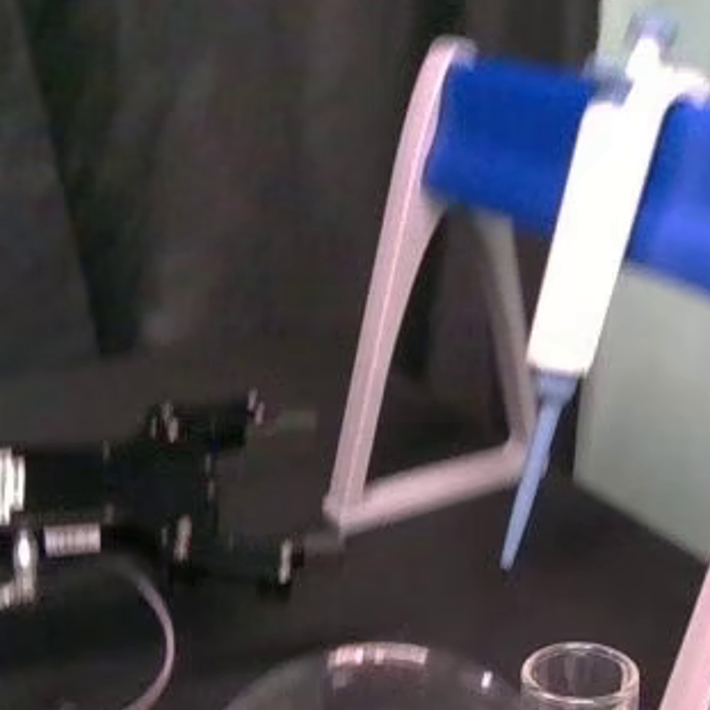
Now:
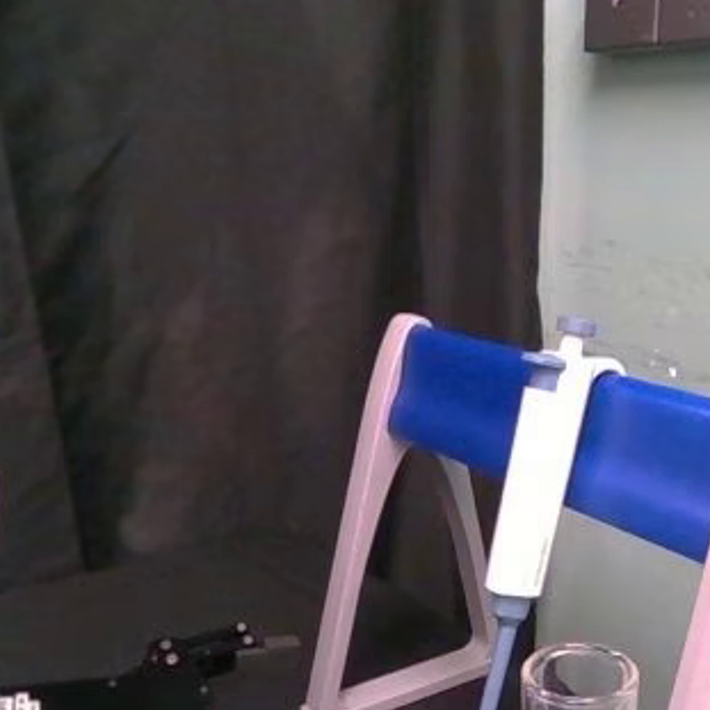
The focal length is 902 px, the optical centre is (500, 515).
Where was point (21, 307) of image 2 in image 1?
[12, 46]
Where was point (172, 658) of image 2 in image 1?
[173, 428]
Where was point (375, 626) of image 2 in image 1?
[404, 421]
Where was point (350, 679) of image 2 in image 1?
[376, 471]
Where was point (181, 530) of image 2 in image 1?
[201, 321]
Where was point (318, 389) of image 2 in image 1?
[349, 167]
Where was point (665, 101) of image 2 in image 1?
out of view
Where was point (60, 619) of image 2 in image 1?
[72, 406]
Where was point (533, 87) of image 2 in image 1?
out of view
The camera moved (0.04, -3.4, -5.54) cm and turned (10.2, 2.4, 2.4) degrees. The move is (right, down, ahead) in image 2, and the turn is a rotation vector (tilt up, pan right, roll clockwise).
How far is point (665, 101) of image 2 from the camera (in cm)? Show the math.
Match in image 1: out of view, so can't triangulate
Estimated depth ≈ 82.4 cm
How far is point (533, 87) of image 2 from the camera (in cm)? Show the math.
Match in image 1: out of view, so can't triangulate
Estimated depth ≈ 88.7 cm
